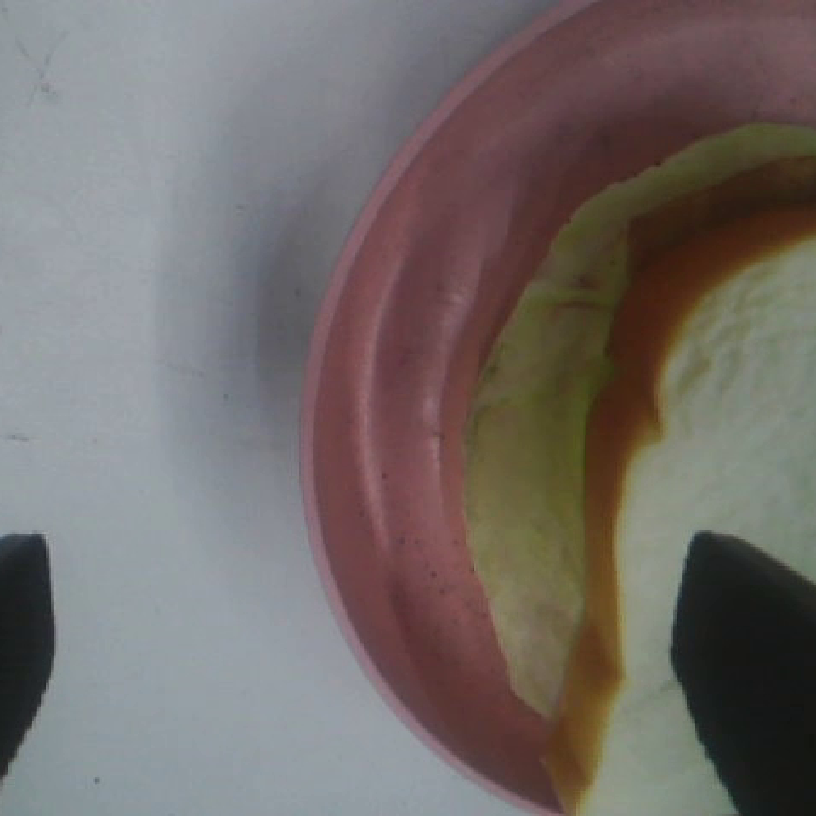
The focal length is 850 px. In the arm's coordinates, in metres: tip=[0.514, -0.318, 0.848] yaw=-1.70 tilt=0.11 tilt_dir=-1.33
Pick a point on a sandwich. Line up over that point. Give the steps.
Sandwich: at (777, 391)
Going straight down, the gripper lands at: (326, 396)
Gap right in the image ≈ 0.087 m
Gap up in the image ≈ 0.011 m
Image right, in the arm's axes = (cos(yaw), sin(yaw)) = (cos(-1.70), sin(-1.70)) = (-0.129, -0.992)
Image up, in the arm's axes = (-sin(yaw), cos(yaw)) = (0.992, -0.129)
Move = gap right * image right + gap up * image up = 0.087 * (-0.129, -0.992) + 0.011 * (0.992, -0.129) = (0.000, -0.088) m
Target = tip + move = (0.514, -0.318) + (0.000, -0.088) = (0.514, -0.406) m
Length of the move = sqrt(0.000^2 + (-0.088)^2) = 0.088 m
Lined up already (within 0.02 m)? 0.088 >= 0.02, so no
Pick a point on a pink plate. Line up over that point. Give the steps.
Pink plate: at (386, 427)
Going straight down, the gripper lands at: (326, 396)
Gap right in the image ≈ 0.016 m
Gap up in the image ≈ -0.011 m
Image right, in the arm's axes = (cos(yaw), sin(yaw)) = (cos(-1.70), sin(-1.70)) = (-0.129, -0.992)
Image up, in the arm's axes = (-sin(yaw), cos(yaw)) = (0.992, -0.129)
Move = gap right * image right + gap up * image up = 0.016 * (-0.129, -0.992) + (-0.011) * (0.992, -0.129) = (-0.013, -0.014) m
Target = tip + move = (0.514, -0.318) + (-0.013, -0.014) = (0.501, -0.332) m
Length of the move = sqrt((-0.013)^2 + (-0.014)^2) = 0.019 m
Lined up already (within 0.02 m)? 0.019 < 0.02, so yes
